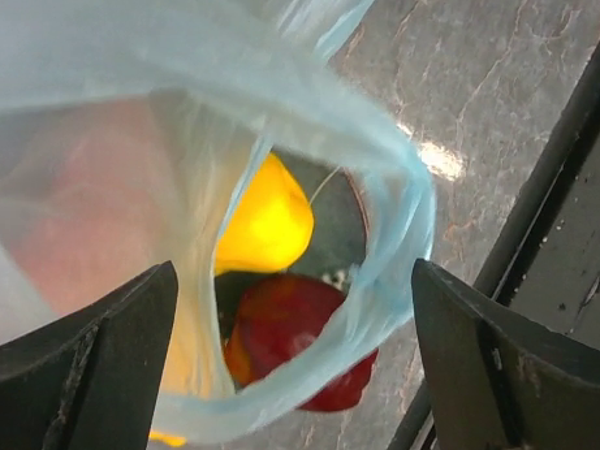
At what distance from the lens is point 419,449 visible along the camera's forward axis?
40.8cm

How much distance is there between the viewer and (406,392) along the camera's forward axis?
1.270 feet

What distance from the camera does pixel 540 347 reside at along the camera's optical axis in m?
0.09

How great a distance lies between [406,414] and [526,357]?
35.4cm

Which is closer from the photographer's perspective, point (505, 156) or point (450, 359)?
point (450, 359)

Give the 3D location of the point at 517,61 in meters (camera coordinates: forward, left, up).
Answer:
(0.357, -0.154, 0.116)

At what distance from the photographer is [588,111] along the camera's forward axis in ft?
1.27

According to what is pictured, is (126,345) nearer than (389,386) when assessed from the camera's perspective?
Yes

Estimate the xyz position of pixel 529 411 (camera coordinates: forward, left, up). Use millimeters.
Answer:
(75, -34, -27)

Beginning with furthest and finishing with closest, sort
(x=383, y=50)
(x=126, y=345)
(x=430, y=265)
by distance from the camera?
(x=383, y=50), (x=430, y=265), (x=126, y=345)

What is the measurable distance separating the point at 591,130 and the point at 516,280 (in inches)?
5.06

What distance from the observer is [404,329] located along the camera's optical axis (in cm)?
37.6

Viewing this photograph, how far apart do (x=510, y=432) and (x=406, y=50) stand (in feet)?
0.97

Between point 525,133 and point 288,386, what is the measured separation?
28.6 centimetres

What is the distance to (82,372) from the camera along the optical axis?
8.6 centimetres

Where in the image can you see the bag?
[70,65]

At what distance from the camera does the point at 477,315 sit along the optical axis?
10.1 cm

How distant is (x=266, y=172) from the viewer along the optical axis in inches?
10.11
